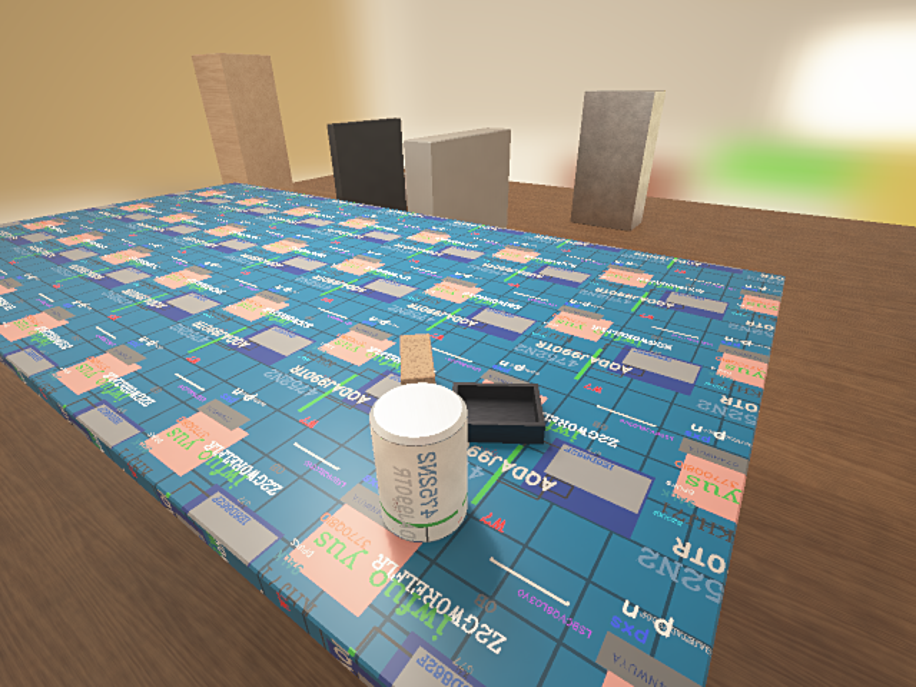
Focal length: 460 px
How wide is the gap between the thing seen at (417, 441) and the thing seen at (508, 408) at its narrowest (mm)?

51

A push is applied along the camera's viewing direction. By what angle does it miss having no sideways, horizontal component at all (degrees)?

60

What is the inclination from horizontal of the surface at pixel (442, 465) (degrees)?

90

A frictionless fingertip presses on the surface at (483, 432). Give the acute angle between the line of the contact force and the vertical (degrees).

90

